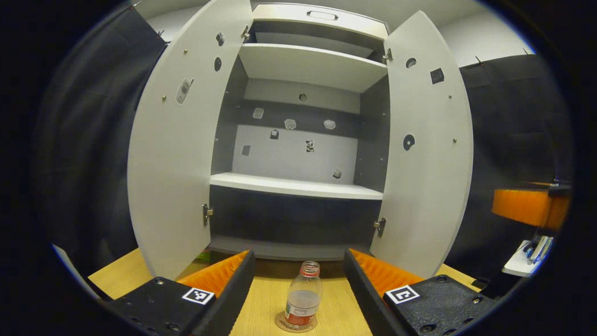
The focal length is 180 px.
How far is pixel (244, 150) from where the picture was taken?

Relative to the camera, pixel (244, 150) sits at a depth of 68.9 centimeters.

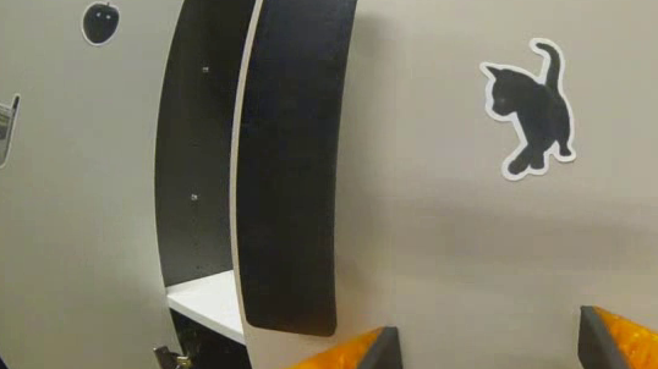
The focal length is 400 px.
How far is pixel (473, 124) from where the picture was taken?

Relative to the camera, pixel (473, 124) sits at a depth of 14.1 centimeters.

